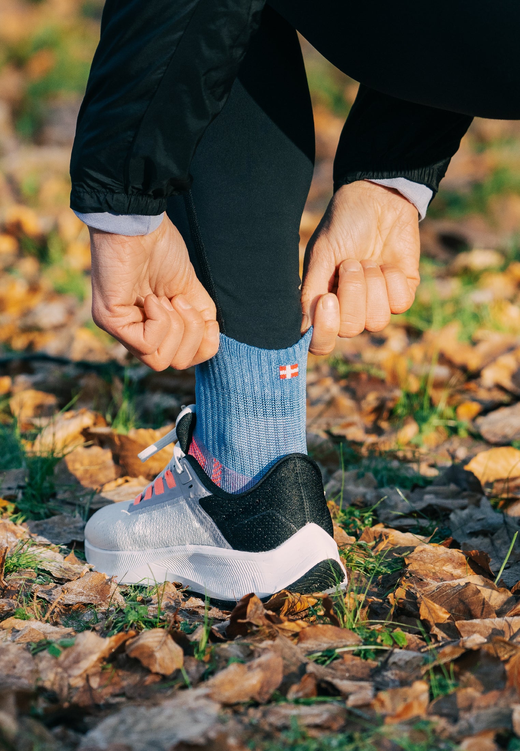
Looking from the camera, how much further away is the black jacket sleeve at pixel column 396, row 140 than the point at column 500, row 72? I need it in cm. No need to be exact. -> 19 cm behind.
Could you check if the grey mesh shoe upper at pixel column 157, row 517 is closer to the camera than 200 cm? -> yes
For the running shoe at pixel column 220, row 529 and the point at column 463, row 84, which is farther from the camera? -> Farther: the running shoe at pixel column 220, row 529
